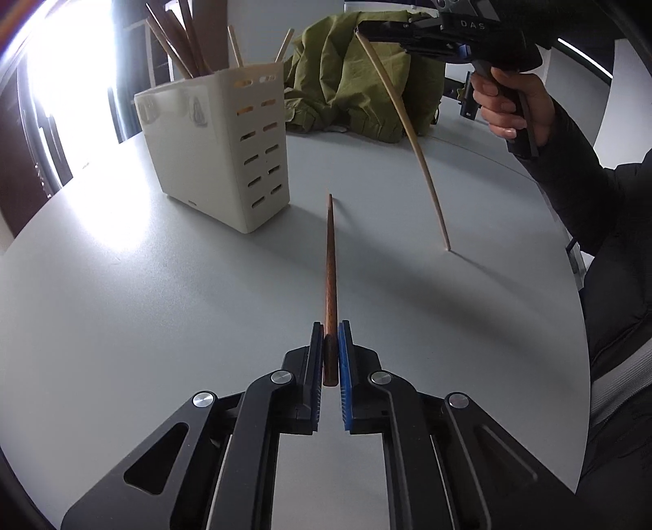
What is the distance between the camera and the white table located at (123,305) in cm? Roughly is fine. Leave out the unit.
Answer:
18
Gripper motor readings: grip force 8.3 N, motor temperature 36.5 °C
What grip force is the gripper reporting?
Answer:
The gripper is reporting a grip force of 8.3 N.
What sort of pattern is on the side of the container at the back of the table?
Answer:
Rows of small oblong slots
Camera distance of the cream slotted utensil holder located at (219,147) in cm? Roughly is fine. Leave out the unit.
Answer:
18
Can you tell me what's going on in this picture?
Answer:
A black gripper holds a dark brown chopstick above a white table, while a person on the right operates another gripper holding a paler stick, with a white holder and a green cloth item behind.
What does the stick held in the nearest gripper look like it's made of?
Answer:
Wood
